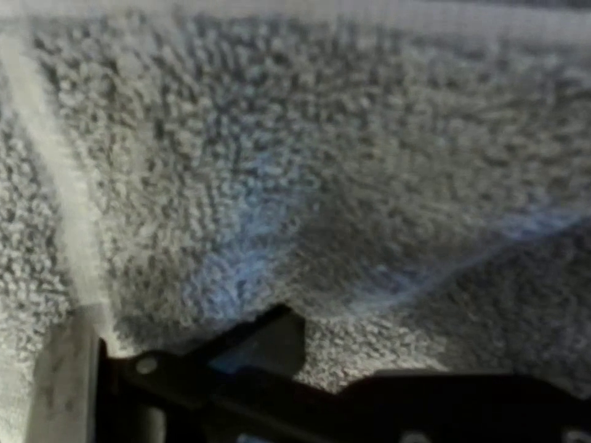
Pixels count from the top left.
[request] Please tell me the depth of the point at (214, 322) as seen from the camera. Give it in mm.
[reply] about 119 mm
[request] What depth does the camera see the point at (180, 392) at, in mm?
[reply] about 91 mm
[request] Camera-to-point at (249, 320) range, in mm?
[reply] about 113 mm
